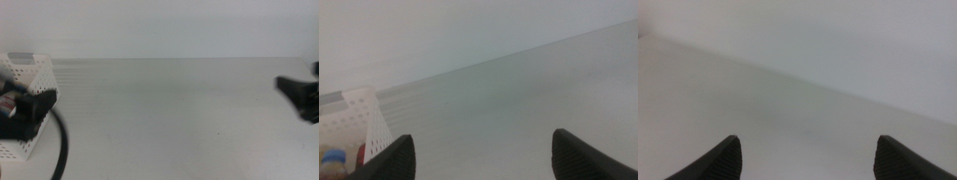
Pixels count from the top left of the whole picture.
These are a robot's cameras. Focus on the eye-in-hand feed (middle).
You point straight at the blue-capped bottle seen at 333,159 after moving 22.3 cm to the left and 14.9 cm down.
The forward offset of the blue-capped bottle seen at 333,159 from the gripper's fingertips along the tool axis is 18.2 cm.
